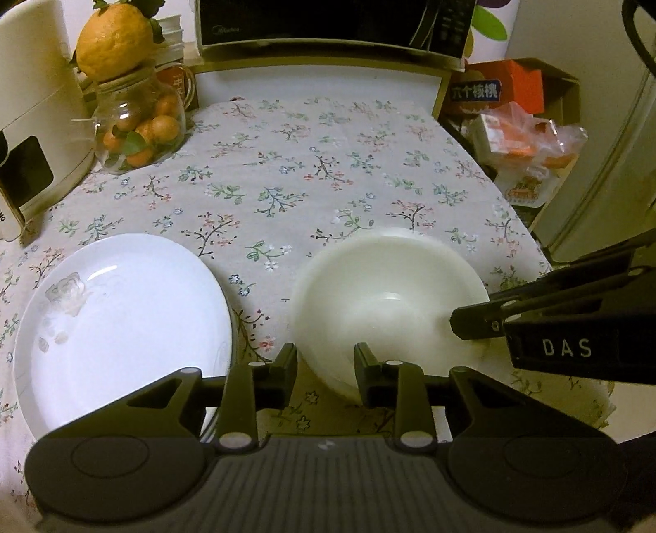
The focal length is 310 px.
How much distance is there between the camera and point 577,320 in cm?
6.4

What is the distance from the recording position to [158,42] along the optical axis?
0.889 ft

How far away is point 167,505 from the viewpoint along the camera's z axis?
0.114 feet

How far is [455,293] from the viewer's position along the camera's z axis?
0.182 meters

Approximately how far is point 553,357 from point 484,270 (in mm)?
220

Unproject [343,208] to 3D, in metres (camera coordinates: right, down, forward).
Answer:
(0.016, -0.058, 0.308)

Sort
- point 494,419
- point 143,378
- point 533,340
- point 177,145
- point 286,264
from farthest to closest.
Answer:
point 177,145 → point 286,264 → point 143,378 → point 533,340 → point 494,419

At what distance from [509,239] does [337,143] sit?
0.252 m

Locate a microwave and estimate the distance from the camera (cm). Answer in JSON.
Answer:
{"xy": [327, 18], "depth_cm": 35.3}

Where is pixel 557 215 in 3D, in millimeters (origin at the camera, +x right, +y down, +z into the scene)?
(654, -151, 686)

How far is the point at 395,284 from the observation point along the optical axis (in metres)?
0.200

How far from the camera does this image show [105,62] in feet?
0.681

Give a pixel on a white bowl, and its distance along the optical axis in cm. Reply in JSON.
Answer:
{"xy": [385, 296], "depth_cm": 20.1}

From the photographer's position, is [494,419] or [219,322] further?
[219,322]

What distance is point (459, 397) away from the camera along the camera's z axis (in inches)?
3.01

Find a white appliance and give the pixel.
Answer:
[34,121]

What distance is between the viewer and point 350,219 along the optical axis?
29.7 centimetres

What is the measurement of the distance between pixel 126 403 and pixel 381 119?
1.671 feet

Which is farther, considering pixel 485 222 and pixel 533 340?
pixel 485 222

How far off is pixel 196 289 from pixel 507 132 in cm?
62.8
